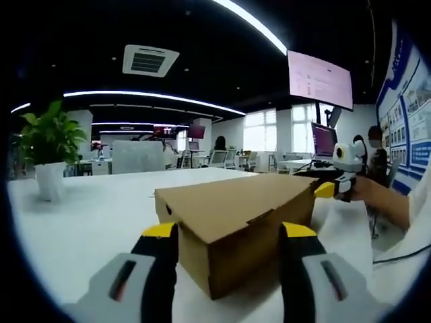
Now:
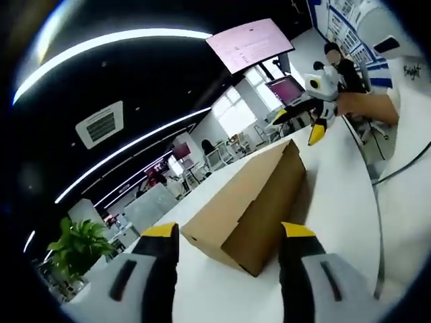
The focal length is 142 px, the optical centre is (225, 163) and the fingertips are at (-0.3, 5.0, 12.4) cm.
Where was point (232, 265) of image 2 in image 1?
[192, 273]
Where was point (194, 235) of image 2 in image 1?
[172, 204]
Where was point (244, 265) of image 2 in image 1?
[214, 279]
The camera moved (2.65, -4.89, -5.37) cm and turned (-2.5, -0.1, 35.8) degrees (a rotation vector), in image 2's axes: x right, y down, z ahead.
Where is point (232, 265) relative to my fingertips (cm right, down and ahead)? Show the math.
In image 1: (192, 273)
Lens distortion: too large to triangulate
Depth ≈ 18.3 cm
Right of the camera ≈ 1.1 cm
Down from the camera ≈ 16.3 cm
Offset = (right, down, depth) − fingertips = (1.1, 16.3, 18.3) − (-0.3, 5.0, 12.4) = (1.4, 11.3, 5.9) cm
Between the fingers? no
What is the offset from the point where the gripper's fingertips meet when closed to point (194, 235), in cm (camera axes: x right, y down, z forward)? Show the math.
In image 1: (172, 204)
Lens distortion: too large to triangulate
Depth ≈ 20.6 cm
Right of the camera ≈ -5.0 cm
Down from the camera ≈ 11.7 cm
Offset = (right, down, depth) − fingertips = (-5.0, 11.7, 20.6) − (-0.3, 5.0, 12.4) = (-4.7, 6.7, 8.2) cm
Between the fingers? no
